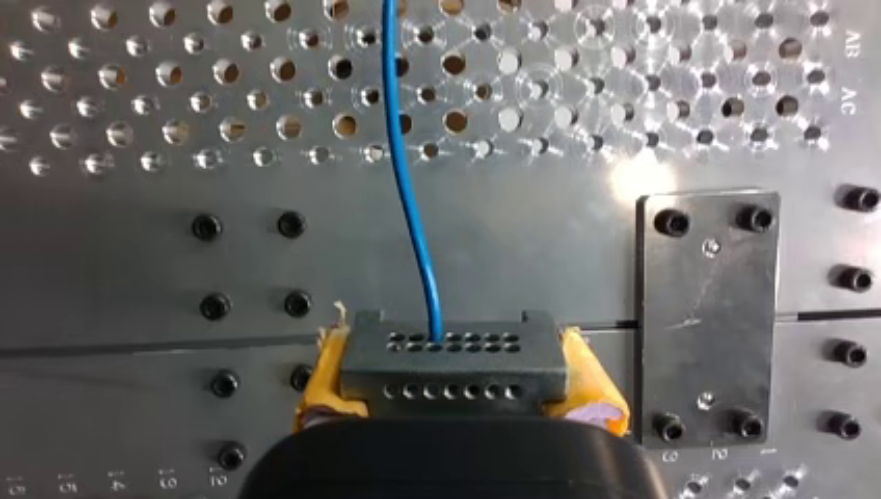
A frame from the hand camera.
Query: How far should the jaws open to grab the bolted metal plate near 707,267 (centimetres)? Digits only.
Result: 5.0
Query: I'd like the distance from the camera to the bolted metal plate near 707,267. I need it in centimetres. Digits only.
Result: 23.4
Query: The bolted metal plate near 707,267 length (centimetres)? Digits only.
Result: 9.8
